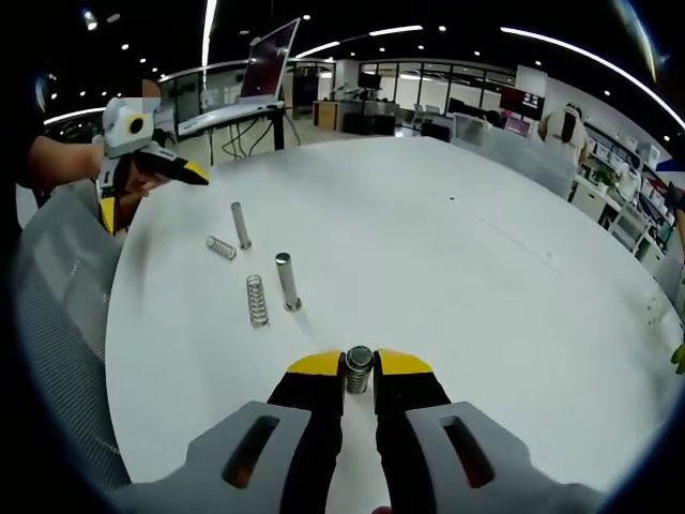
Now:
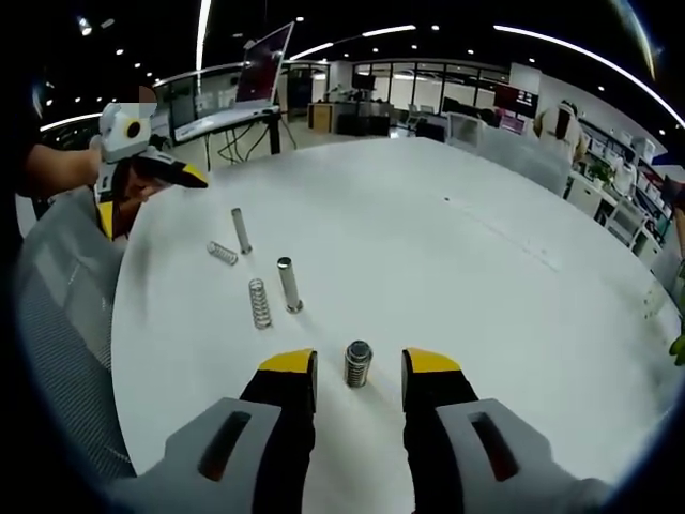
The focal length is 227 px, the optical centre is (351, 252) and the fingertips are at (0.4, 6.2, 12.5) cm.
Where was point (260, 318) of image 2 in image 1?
[257, 316]
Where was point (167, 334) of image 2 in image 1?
[163, 329]
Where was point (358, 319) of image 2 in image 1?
[358, 319]
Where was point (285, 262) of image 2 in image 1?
[283, 258]
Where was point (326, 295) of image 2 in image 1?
[326, 292]
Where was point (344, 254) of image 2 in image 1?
[345, 251]
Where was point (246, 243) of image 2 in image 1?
[246, 238]
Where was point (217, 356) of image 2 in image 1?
[212, 353]
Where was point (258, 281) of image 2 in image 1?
[256, 277]
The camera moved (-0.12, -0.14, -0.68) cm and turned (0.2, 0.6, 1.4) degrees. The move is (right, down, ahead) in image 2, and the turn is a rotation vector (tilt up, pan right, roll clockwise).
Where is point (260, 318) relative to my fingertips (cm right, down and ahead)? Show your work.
Match in image 1: (257, 316)
Lens distortion: small
Corrected for the turn = (257, 316) rotated by (-0.2, -0.6, -1.4) degrees = (256, 319)
Shift in x = 256 - 260 = -4 px, too small to triangulate
Depth by eye ≈ 19.3 cm
Right of the camera ≈ -8.4 cm
Down from the camera ≈ 6.2 cm
Offset = (right, down, depth) - fingertips = (-8.4, 6.2, 19.3) - (0.4, 6.2, 12.5) = (-8.8, 0.0, 6.8) cm
Between the fingers? no
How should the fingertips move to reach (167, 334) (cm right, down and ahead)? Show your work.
Match in image 1: (163, 329)
Lens distortion: too large to triangulate
Depth by eye ≈ 16.2 cm
Right of the camera ≈ -18.6 cm
Down from the camera ≈ 8.4 cm
Offset = (right, down, depth) - fingertips = (-18.6, 8.4, 16.2) - (0.4, 6.2, 12.5) = (-19.0, 2.2, 3.7) cm
Between the fingers? no
